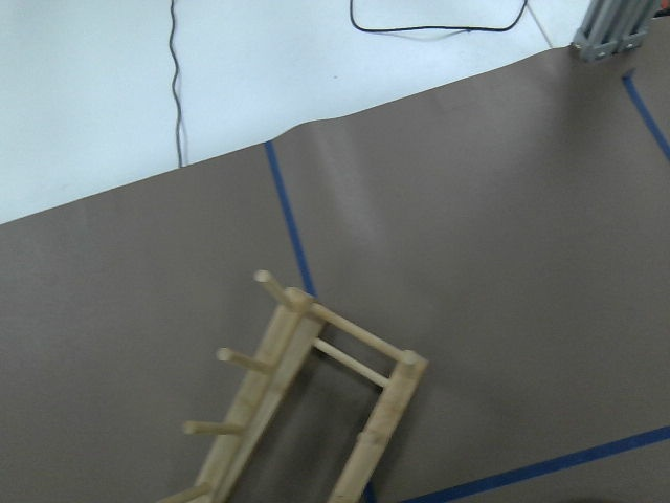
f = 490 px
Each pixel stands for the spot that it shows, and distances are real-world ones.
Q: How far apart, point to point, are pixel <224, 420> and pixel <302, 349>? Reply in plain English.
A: Pixel <224, 420> and pixel <302, 349> are 10 cm apart.
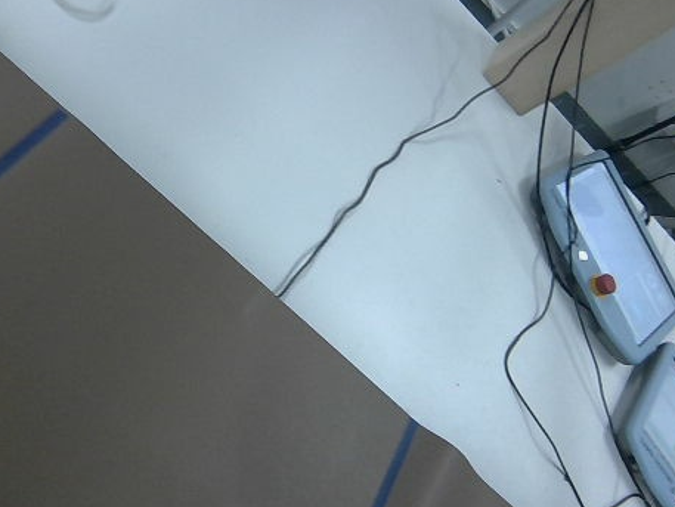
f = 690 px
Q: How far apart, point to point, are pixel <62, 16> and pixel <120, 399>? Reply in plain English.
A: Pixel <62, 16> and pixel <120, 399> are 39 cm apart.
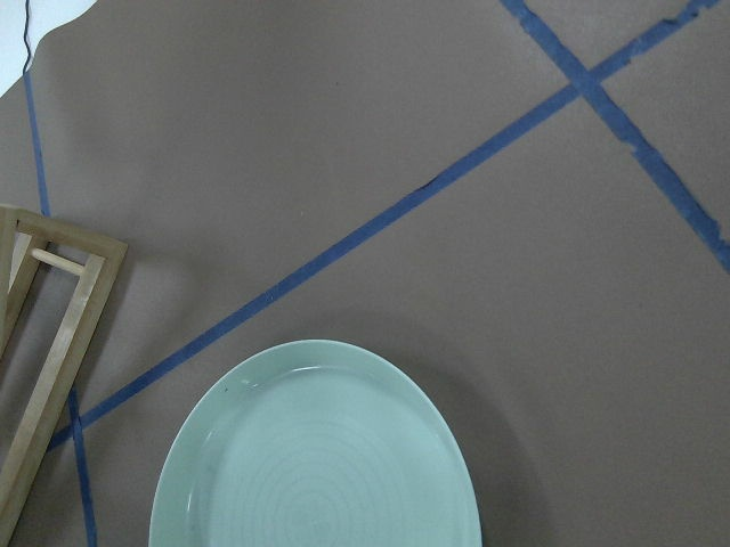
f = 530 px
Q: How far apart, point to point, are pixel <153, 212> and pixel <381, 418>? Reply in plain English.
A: Pixel <153, 212> and pixel <381, 418> are 25 cm apart.
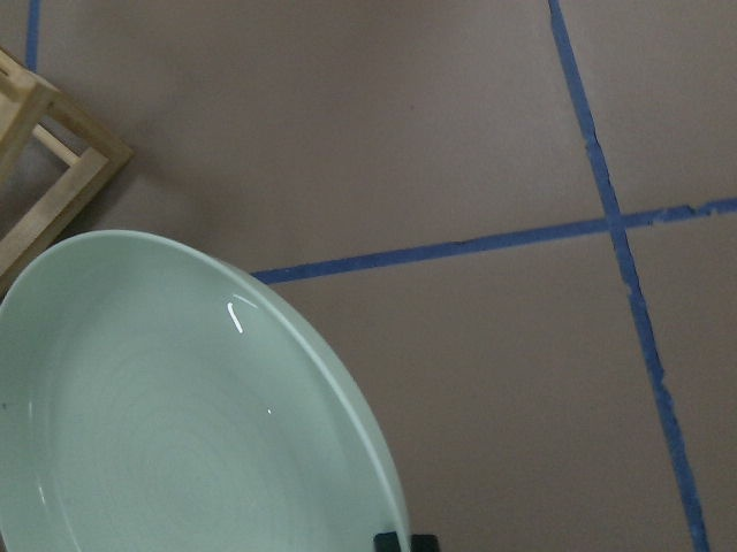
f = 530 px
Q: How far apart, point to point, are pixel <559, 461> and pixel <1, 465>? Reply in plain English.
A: Pixel <559, 461> and pixel <1, 465> are 30 cm apart.
